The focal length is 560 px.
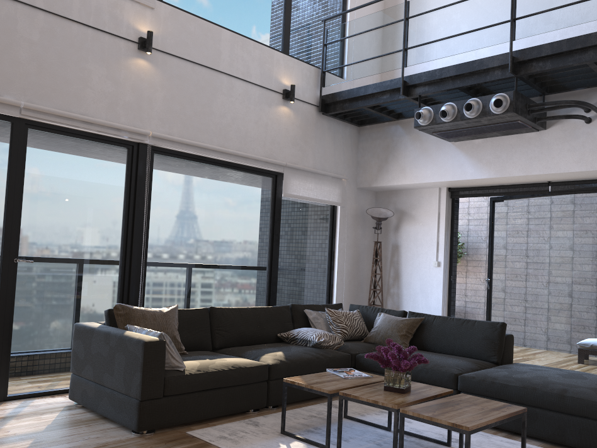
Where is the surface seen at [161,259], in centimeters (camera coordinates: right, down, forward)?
(-122, 31, 494)

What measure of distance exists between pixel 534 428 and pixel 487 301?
128 inches

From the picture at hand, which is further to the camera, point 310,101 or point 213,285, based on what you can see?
point 310,101

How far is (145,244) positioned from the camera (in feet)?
15.7

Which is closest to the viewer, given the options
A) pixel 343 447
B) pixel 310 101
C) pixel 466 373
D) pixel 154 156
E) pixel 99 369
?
pixel 343 447

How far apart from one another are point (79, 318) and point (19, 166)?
4.10 ft

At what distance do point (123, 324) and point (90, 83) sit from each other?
192 centimetres

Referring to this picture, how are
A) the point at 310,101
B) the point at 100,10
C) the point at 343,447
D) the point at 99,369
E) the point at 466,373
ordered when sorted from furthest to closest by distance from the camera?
the point at 310,101 → the point at 100,10 → the point at 466,373 → the point at 99,369 → the point at 343,447

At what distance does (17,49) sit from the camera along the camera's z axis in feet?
13.2

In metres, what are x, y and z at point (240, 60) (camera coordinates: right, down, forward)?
(-0.57, -1.61, 5.52)

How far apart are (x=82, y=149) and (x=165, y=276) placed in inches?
51.3

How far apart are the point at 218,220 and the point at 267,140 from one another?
3.34 ft

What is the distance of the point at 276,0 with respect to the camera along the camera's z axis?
5.98 m

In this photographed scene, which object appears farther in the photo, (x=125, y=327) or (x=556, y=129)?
(x=556, y=129)

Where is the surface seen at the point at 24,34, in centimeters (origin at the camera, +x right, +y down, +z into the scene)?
(-199, -137, 406)

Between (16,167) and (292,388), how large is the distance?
8.57 ft

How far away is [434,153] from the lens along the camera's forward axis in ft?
20.0

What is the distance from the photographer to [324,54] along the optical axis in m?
6.35

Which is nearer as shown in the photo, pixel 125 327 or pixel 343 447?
pixel 343 447

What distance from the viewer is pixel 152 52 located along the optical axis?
4817 mm

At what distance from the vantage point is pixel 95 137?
4.49 m

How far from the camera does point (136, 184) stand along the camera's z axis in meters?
4.72

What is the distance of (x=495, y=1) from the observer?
16.3 ft
